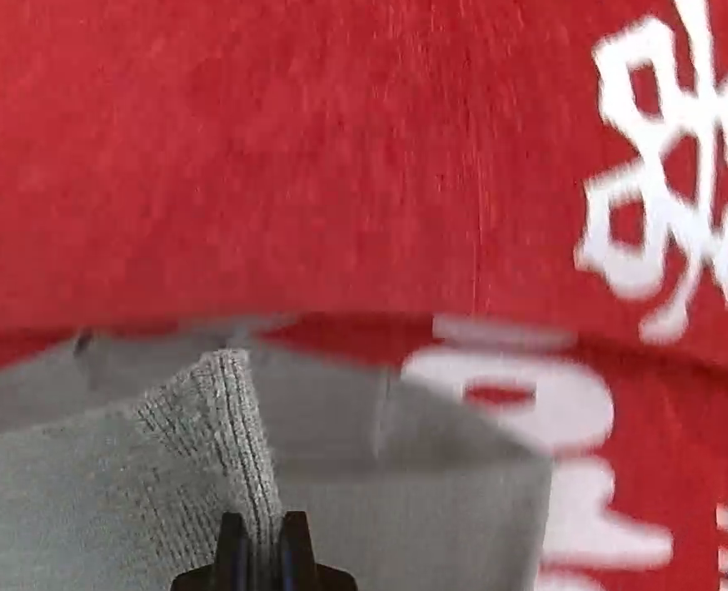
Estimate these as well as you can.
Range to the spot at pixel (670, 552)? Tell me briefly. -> That's 0.237 m.
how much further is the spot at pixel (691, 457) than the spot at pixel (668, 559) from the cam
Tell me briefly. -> The spot at pixel (691, 457) is farther by 0.038 m.
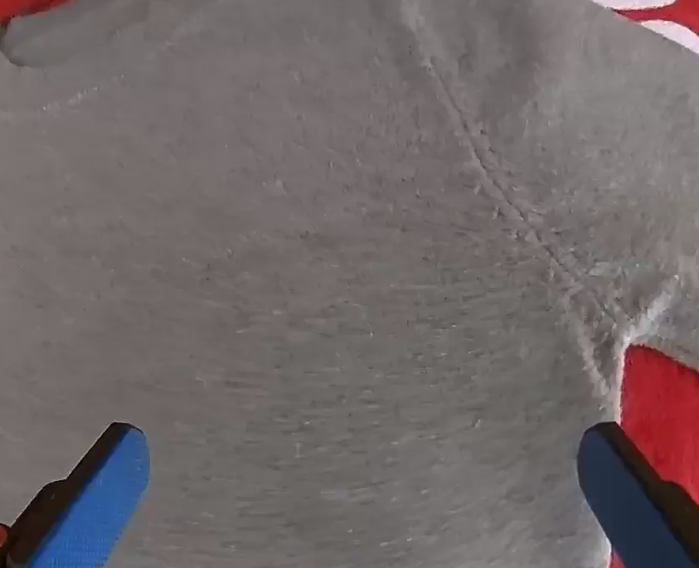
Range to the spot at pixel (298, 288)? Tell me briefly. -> That's 0.161 m.
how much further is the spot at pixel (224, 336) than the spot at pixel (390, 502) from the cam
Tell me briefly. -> The spot at pixel (224, 336) is farther by 0.022 m.
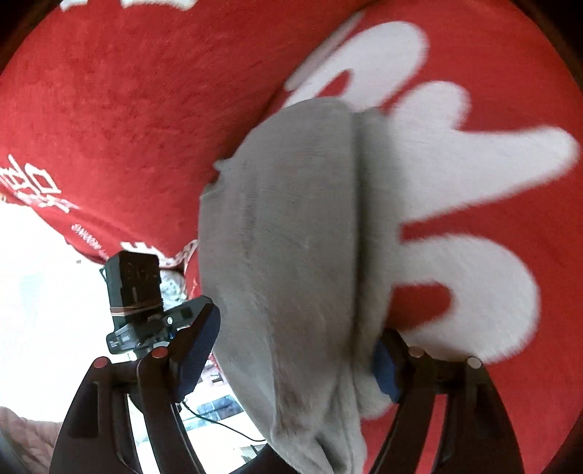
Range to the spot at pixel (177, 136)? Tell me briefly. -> That's 0.174 m.
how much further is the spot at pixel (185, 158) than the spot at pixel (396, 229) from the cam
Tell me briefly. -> The spot at pixel (185, 158) is farther by 0.113 m.
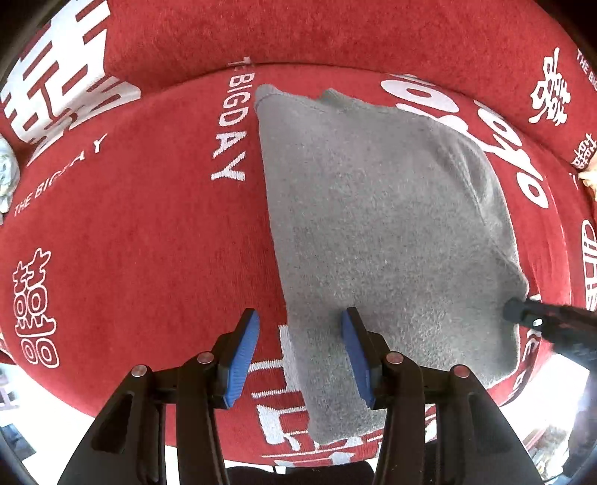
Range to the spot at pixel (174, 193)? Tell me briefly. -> That's 0.201 m.
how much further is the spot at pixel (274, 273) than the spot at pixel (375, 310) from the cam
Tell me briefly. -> The spot at pixel (274, 273) is farther by 0.054 m.
